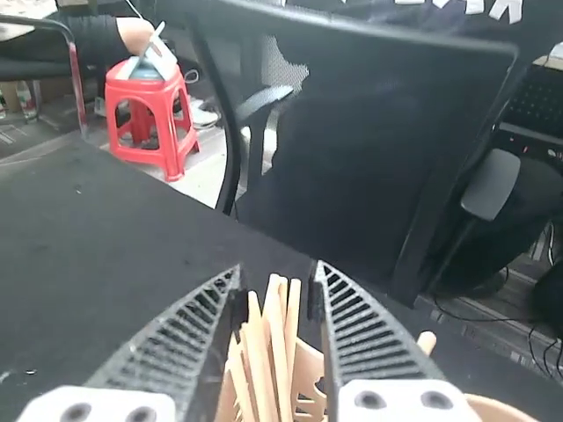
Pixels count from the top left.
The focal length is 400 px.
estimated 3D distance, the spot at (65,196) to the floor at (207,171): 94.7 centimetres
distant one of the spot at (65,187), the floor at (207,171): the floor at (207,171)
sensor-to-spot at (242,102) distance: 59.8 centimetres
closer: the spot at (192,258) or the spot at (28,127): the spot at (192,258)
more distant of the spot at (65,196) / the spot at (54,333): the spot at (65,196)
